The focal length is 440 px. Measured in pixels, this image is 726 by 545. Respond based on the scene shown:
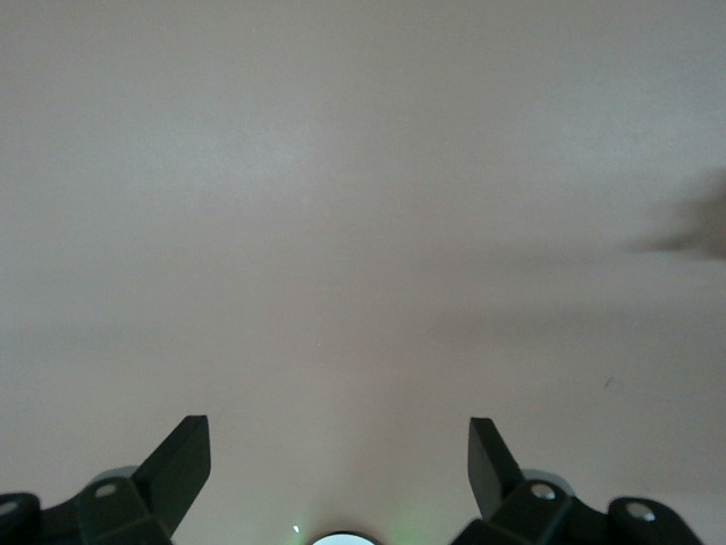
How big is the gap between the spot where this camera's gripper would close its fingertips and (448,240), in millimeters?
459

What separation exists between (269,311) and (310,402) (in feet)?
0.484

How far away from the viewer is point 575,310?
60.2 centimetres

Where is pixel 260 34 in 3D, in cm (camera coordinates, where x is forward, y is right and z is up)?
(55.7, -13.5, 31.0)

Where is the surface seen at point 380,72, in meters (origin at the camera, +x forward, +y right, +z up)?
(0.558, 0.018, 0.261)

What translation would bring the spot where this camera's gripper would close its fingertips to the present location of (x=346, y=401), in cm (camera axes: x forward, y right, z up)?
(47.8, -1.9, -11.9)

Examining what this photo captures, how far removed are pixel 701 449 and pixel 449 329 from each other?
40.5cm

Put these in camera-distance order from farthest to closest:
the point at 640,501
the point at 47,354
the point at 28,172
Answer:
the point at 47,354, the point at 28,172, the point at 640,501

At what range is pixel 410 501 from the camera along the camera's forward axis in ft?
2.189

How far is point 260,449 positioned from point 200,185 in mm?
396

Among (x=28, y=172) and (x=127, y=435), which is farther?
(x=127, y=435)

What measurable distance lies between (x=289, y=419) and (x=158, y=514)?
556mm

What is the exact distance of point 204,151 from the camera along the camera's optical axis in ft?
1.926

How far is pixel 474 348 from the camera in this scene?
61.9 cm

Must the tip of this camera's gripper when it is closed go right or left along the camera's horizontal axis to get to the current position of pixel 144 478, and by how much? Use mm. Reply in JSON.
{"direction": "left", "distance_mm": 48}

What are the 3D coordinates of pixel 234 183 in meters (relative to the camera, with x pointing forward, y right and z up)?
(0.593, -0.179, 0.127)

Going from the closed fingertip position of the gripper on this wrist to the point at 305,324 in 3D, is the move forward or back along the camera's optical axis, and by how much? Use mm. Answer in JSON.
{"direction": "forward", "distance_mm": 460}

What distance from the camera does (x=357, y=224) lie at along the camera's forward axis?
1.952 ft

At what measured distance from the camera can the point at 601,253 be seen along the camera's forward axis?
1.922ft

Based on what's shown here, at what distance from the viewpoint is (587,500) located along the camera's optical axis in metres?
0.652

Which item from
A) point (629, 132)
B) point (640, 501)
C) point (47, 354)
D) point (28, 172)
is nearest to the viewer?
point (640, 501)

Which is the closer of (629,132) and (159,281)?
(629,132)

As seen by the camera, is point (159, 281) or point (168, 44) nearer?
point (168, 44)

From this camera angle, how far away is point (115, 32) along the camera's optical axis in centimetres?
56.5

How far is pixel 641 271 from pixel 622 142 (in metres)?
0.173

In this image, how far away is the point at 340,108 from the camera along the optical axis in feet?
1.865

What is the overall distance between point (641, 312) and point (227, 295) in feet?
1.885
